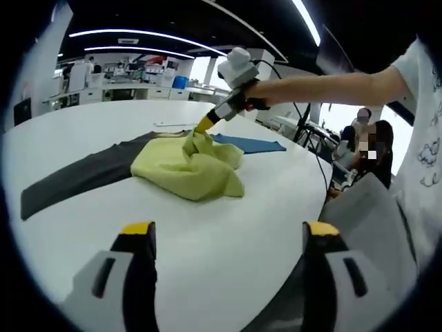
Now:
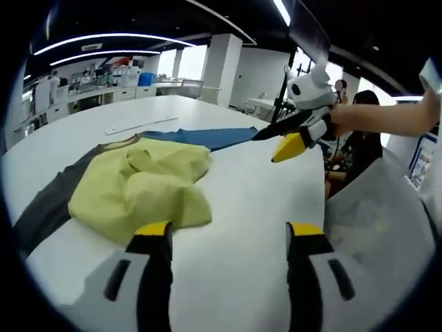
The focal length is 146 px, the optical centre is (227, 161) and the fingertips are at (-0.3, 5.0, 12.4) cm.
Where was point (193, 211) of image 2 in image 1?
[233, 187]
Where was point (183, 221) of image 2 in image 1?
[225, 191]
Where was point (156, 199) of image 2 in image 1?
[212, 173]
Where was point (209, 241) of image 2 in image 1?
[240, 208]
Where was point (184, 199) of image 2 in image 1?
[229, 177]
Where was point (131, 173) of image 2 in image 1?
[192, 152]
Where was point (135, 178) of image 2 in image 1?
[197, 156]
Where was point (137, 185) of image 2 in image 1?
[201, 161]
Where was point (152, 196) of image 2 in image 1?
[210, 170]
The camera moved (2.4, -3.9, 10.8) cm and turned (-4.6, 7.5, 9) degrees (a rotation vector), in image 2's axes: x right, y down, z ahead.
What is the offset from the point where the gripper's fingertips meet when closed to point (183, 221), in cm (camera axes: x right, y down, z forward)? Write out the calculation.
In image 1: (225, 191)
Lens distortion: too large to triangulate
Depth by eye: about 17.3 cm
Right of the camera: about -5.7 cm
Down from the camera: about 7.8 cm
Offset = (right, down, depth) - fingertips = (-5.7, 7.8, 17.3) - (-0.3, 5.0, 12.4) = (-5.4, 2.8, 4.9) cm
Would the fingertips close on that exact spot? no
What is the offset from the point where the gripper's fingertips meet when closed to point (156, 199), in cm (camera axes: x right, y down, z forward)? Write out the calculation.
In image 1: (212, 173)
Lens distortion: too large to triangulate
Depth by eye: about 14.6 cm
Right of the camera: about -8.0 cm
Down from the camera: about 4.2 cm
Offset = (right, down, depth) - fingertips = (-8.0, 4.2, 14.6) - (-0.3, 5.0, 12.4) = (-7.7, -0.8, 2.2) cm
Would the fingertips close on that exact spot? no
